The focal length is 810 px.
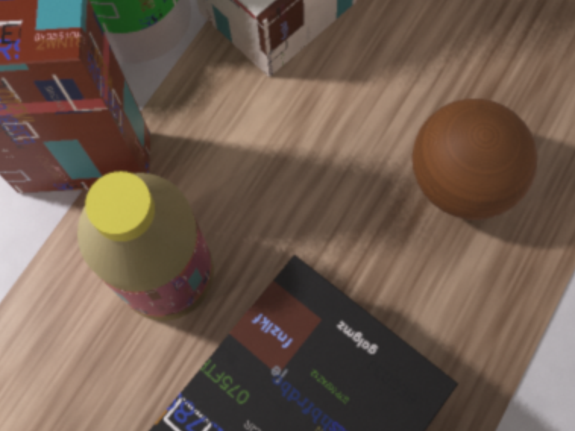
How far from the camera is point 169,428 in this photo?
412 millimetres

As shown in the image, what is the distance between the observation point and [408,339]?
0.487 meters

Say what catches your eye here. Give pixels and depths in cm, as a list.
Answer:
- bottle [146, 245]: 39.0 cm

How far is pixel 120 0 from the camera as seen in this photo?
475 mm

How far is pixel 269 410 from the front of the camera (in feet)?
1.357

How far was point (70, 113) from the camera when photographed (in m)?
0.410

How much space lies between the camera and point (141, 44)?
52.7cm

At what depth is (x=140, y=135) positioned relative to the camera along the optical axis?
495 mm

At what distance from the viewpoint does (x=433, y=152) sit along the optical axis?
45.9 centimetres
